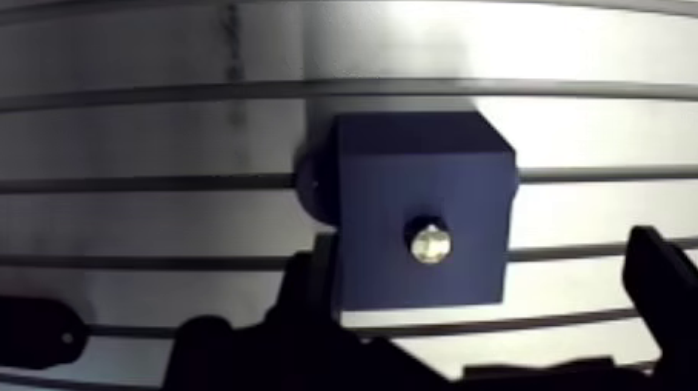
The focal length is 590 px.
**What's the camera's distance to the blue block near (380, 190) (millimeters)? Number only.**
244

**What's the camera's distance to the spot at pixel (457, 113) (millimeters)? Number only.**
297

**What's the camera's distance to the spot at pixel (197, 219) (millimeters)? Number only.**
325

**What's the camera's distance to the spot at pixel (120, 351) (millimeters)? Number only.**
360

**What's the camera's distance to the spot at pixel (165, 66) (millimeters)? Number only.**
291

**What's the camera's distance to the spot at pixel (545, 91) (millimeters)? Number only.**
306

